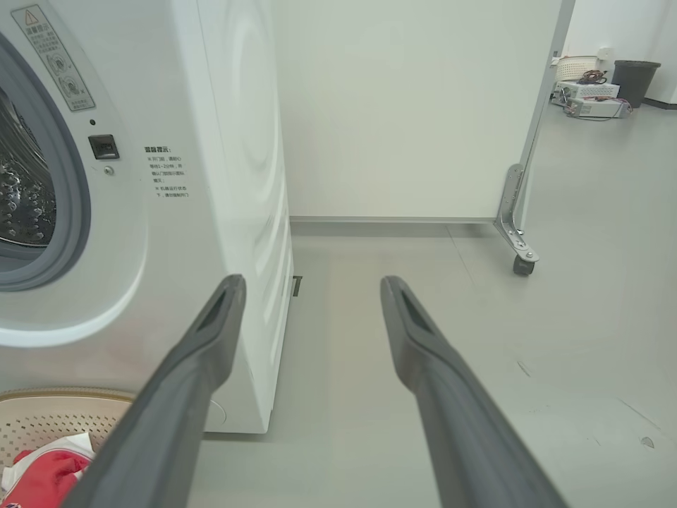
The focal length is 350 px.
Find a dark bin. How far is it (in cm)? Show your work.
Position in the image: (635, 81)
Opposite edges: (614, 69), (648, 86)
Apparent span = sqrt((648 - 614)^2 + (86 - 69)^2) = 38 px
True span ≈ 23.6 cm
Depth = focal length * true span / apparent span = 350 * 23.6 / 38 = 217.4 cm
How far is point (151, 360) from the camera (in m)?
0.412
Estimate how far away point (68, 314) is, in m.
0.402
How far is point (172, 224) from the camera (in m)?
0.304
